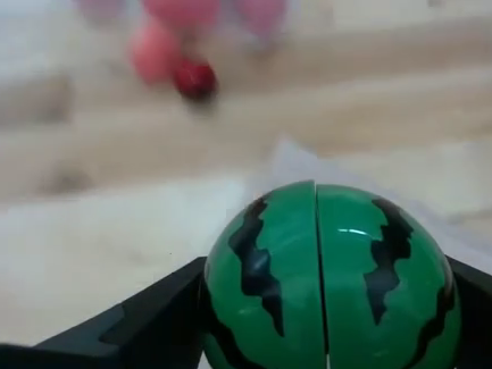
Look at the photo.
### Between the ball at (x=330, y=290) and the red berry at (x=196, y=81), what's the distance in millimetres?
158mm

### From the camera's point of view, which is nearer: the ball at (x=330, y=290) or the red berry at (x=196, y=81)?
the ball

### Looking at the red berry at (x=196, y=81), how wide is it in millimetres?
24mm

